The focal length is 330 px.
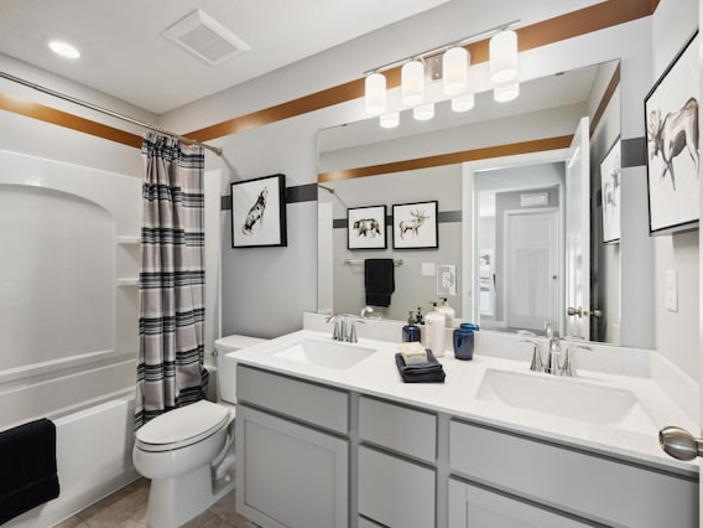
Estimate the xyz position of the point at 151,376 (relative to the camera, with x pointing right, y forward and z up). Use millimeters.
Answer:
(-1219, 2021, -684)

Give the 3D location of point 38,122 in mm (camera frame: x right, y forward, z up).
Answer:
(-1976, 2098, 897)

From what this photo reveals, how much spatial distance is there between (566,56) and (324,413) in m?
1.73

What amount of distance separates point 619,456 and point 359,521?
0.86 meters

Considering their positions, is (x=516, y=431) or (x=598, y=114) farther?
(x=598, y=114)

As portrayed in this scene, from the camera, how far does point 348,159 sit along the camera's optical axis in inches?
75.2

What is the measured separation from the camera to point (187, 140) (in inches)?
87.1

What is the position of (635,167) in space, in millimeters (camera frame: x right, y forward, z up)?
(1060, 1227, 358)

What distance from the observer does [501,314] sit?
58.7 inches

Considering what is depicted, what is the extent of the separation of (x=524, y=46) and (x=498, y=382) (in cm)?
142

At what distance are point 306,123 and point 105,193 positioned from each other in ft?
5.07

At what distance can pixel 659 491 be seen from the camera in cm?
76

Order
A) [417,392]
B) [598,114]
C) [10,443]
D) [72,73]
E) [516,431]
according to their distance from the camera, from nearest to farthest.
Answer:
[516,431] → [417,392] → [598,114] → [10,443] → [72,73]

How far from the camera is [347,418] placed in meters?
1.21

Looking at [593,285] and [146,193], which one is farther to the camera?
[146,193]

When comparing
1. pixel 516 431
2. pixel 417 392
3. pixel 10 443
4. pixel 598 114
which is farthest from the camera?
pixel 10 443

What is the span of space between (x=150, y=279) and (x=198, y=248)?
0.37 metres

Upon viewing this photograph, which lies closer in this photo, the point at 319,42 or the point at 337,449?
the point at 337,449

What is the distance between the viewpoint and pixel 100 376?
2.35 metres

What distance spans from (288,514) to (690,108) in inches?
75.8

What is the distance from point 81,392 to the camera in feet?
7.40

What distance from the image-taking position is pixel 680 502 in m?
0.75

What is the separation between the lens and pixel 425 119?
166 cm
